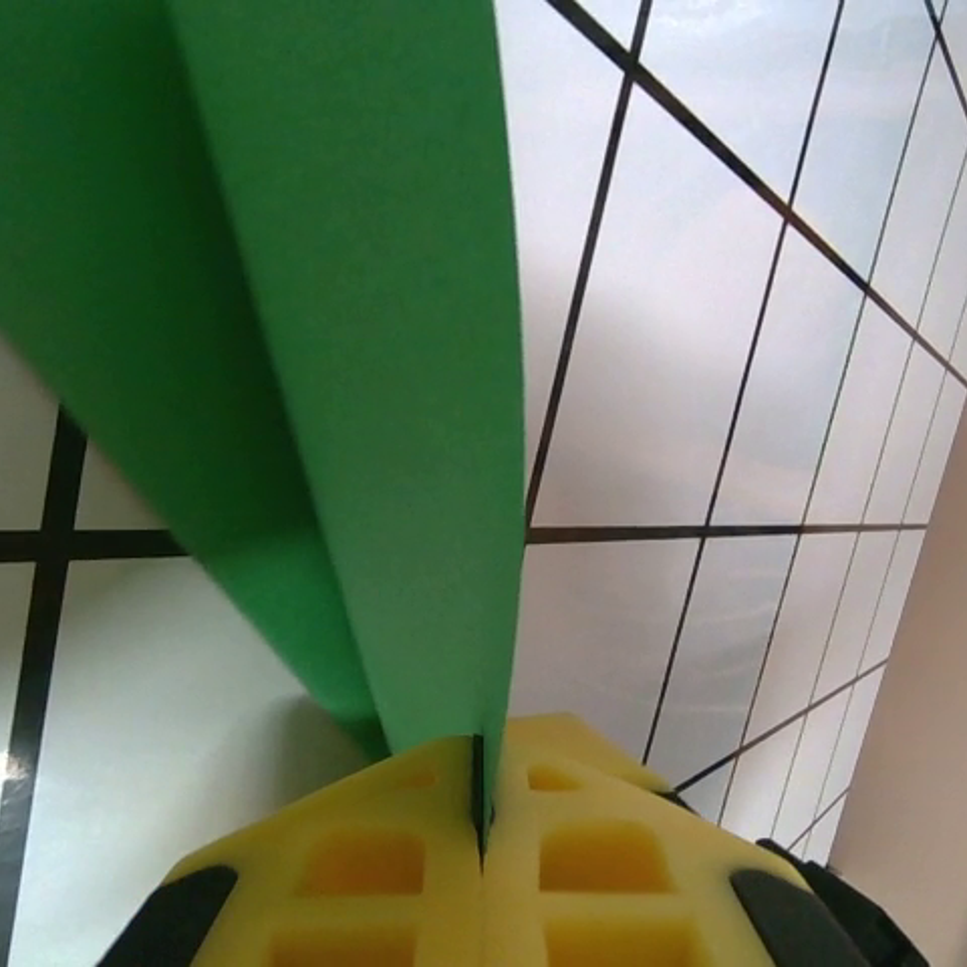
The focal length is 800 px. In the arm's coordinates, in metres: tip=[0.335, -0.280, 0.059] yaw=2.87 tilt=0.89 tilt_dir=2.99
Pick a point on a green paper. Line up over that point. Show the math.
Green paper: pixel (29, 129)
Going straight down, the gripper lands at: (237, 637)
Gap right in the image ≈ -0.018 m
Gap up in the image ≈ 0.071 m
Image right, in the arm's axes = (cos(yaw), sin(yaw)) = (cos(2.87), sin(2.87)) = (-0.963, 0.268)
Image up, in the arm's axes = (-sin(yaw), cos(yaw)) = (-0.268, -0.963)
Move = gap right × image right + gap up × image up = -0.018 × (-0.963, 0.268) + 0.071 × (-0.268, -0.963) = (-0.002, -0.073) m
Target = tip + move = (0.335, -0.280) + (-0.002, -0.073) = (0.333, -0.353) m
Distance to move = √((-0.002)² + (-0.073)²) = 0.073 m
Lined up to begin with (within 0.02 m)? 0.073 ≥ 0.02, so no
